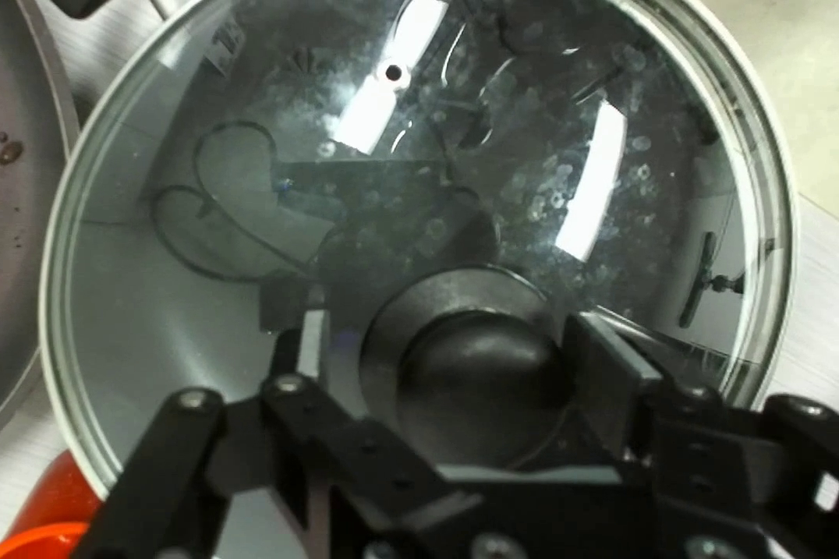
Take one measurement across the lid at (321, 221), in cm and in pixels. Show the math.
Actual size ≈ 22.4 cm
Edges: (47, 257), (782, 163)
Size in pixels = √((782 − 47)² + (257 − 163)²) = 741 px
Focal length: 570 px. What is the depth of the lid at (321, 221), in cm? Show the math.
Depth = focal length × actual size / size in pixels = 570 × 22.4 / 741 = 17.2 cm
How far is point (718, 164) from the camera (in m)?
0.175
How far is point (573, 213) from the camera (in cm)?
16.7
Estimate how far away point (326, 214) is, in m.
0.169
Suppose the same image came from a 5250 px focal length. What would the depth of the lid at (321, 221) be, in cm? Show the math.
Depth = focal length × actual size / size in pixels = 5250 × 22.4 / 741 = 158.7 cm
